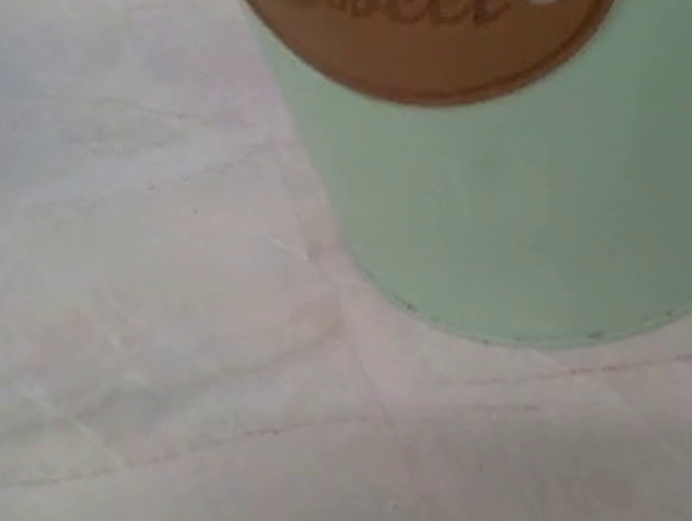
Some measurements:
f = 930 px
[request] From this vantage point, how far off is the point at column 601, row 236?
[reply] Around 6.0 in.
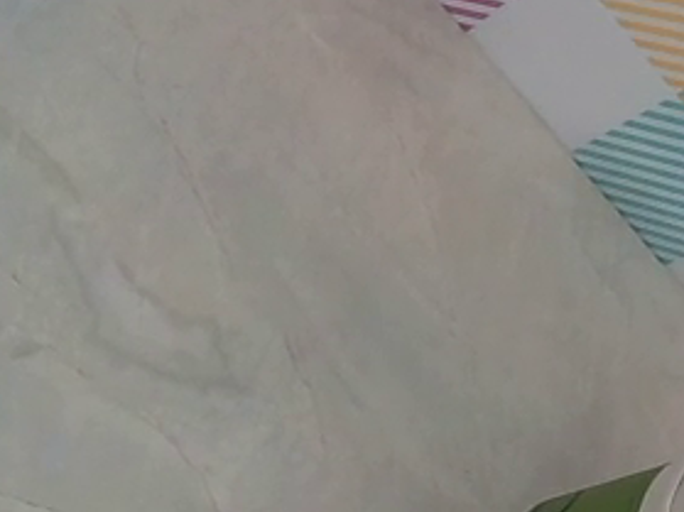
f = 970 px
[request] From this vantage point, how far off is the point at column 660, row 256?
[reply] Around 21.2 in.
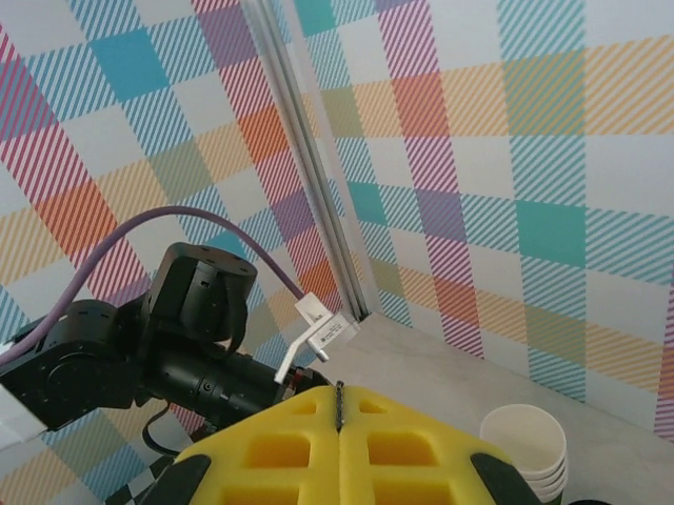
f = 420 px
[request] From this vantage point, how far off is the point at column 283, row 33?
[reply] Around 28.8 in.
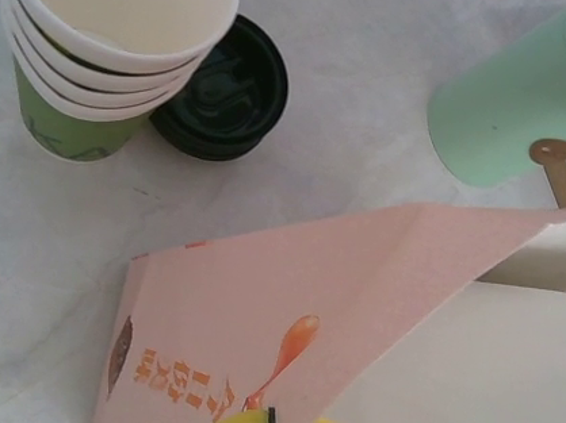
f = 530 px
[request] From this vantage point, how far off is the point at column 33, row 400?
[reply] Around 11.1 in.
